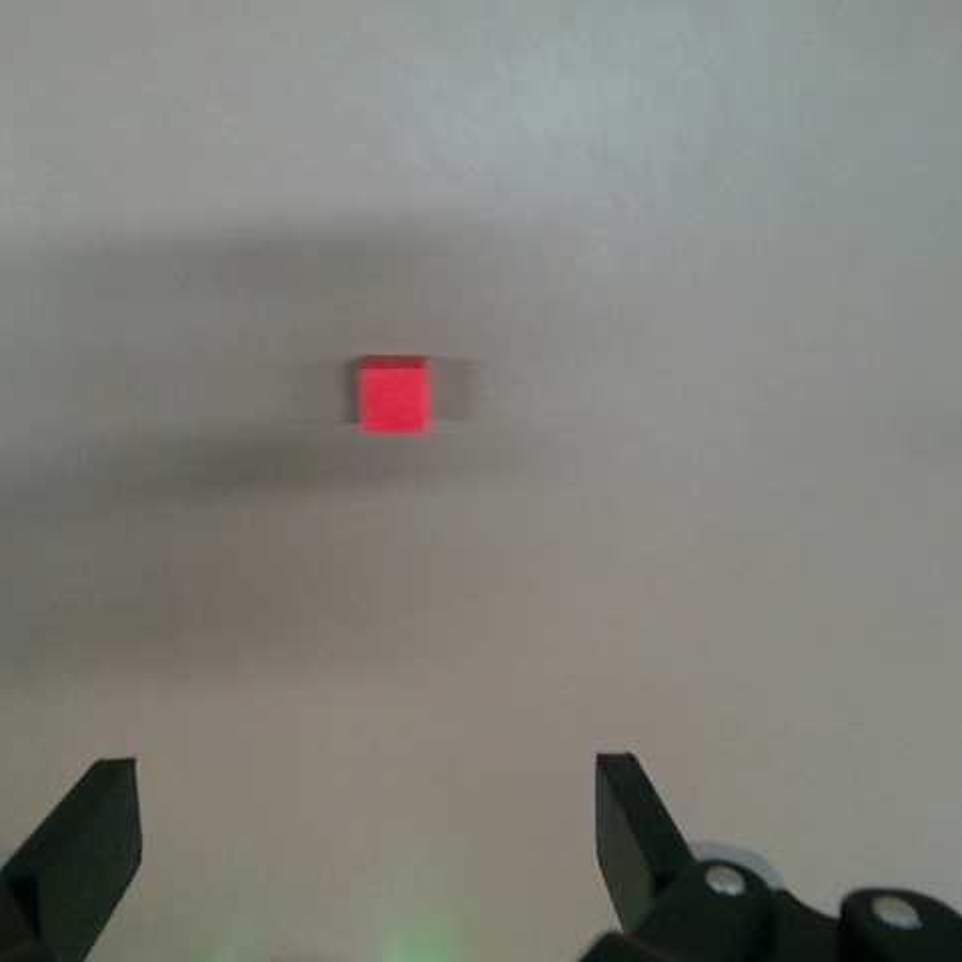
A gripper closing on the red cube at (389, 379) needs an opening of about 3.8 centimeters.
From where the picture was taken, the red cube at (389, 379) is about 41.9 centimeters away.
